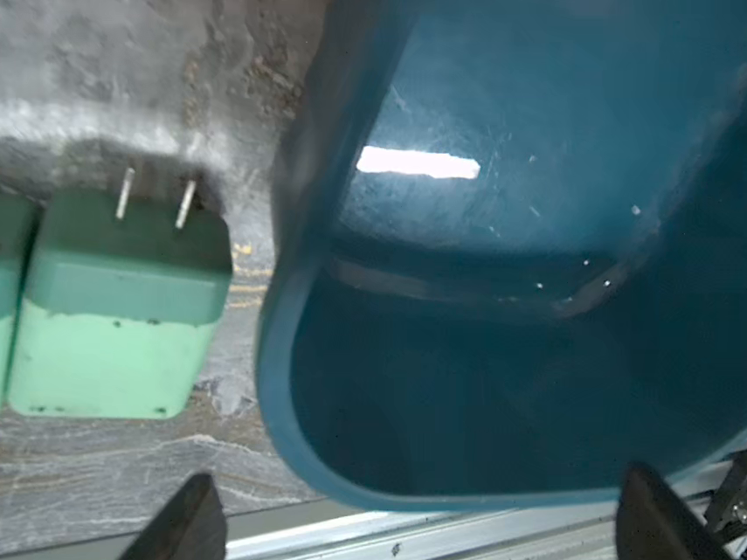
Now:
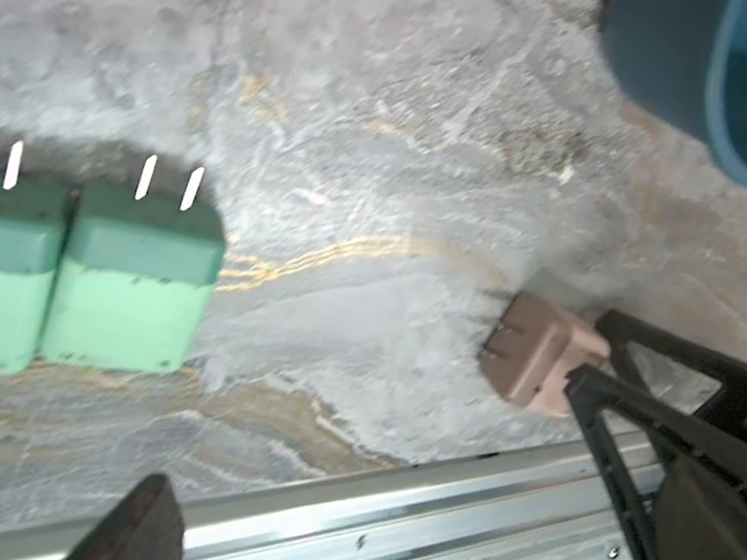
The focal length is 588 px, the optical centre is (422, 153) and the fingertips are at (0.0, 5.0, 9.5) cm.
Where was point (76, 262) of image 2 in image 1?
[38, 305]
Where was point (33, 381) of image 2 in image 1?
[12, 418]
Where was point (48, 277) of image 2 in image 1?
[5, 323]
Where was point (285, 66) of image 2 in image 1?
[305, 40]
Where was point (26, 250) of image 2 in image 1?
out of view
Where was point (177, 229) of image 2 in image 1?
[166, 259]
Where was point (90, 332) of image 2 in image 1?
[65, 382]
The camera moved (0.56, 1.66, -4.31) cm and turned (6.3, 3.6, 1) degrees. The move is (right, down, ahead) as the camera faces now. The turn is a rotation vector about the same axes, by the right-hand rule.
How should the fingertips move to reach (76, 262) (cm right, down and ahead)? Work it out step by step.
Match in image 1: (38, 305)
Lens distortion: small
Corrected for the turn = (38, 305) rotated by (-6.3, -3.6, -1) degrees = (-29, 393)
Shift in y = 393 - 262 = 131 px
Pixels from centre = 393 - 153 = 240 px
Depth = (focal length * move down - pixels from centre * move ahead) / shift = (588 * 1.66 - 240 * (-4.31)) / 131 = (976.08 - (-1034.4)) / 131 = 2010.48 / 131 = 15.3 cm
Right of the camera ~ -9.0 cm
Down from the camera ~ 2.6 cm
Offset = (right, down, depth) - fingertips = (-9.0, 2.6, 15.3) - (0.0, 5.0, 9.5) = (-9.0, -2.4, 5.8) cm
Between the fingers? no
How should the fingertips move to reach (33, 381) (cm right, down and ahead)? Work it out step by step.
Match in image 1: (12, 418)
Lens distortion: small
Corrected for the turn = (12, 418) rotated by (-6.3, -3.6, -1) degrees = (-68, 525)
Shift in y = 525 - 381 = 144 px
Pixels from centre = 525 - 153 = 372 px
Depth = (focal length * move down - pixels from centre * move ahead) / shift = (588 * 1.66 - 372 * (-4.31)) / 144 = (976.08 - (-1603.32)) / 144 = 2579.4 / 144 = 17.9 cm
Right of the camera ~ -11.9 cm
Down from the camera ~ 6.5 cm
Offset = (right, down, depth) - fingertips = (-11.9, 6.5, 17.9) - (0.0, 5.0, 9.5) = (-11.9, 1.5, 8.4) cm
Between the fingers? no
